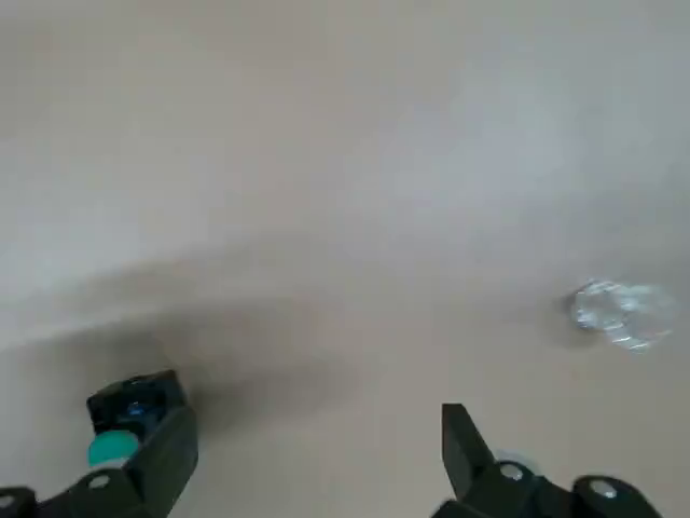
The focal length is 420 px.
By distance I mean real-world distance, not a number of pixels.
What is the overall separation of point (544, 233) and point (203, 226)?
327 millimetres

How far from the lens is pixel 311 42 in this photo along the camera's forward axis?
38.8cm

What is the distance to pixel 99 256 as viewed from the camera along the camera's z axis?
1.302 ft

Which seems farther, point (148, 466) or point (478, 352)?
point (478, 352)

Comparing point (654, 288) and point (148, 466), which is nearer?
point (148, 466)

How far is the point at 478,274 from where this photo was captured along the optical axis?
401 mm

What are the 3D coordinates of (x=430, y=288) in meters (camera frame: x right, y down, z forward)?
(0.081, 0.027, 0.401)

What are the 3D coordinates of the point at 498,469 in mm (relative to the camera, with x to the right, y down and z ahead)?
(35, 48, 96)

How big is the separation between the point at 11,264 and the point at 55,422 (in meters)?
0.159

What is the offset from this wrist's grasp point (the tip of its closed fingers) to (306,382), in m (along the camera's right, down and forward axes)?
(-0.030, 0.063, 0.249)

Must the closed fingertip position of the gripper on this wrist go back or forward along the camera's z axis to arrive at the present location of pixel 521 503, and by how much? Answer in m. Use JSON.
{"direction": "back", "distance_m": 0.071}

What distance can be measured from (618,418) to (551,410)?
0.220 feet

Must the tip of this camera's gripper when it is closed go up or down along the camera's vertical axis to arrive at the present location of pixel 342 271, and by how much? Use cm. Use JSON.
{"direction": "up", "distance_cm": 4.5}

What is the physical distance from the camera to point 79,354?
0.402 meters

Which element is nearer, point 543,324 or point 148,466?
point 148,466

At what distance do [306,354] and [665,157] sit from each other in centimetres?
39.3

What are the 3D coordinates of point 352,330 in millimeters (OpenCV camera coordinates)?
(5, 67, 402)

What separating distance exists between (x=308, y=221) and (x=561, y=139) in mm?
252

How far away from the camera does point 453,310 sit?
0.402 m

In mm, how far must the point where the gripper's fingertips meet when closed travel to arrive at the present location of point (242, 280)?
263

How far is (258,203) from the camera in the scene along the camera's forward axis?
1.297 feet

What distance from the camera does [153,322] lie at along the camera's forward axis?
40.1cm

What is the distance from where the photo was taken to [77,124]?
0.390 metres

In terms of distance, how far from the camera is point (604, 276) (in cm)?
40.2

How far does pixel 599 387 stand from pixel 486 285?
0.153m
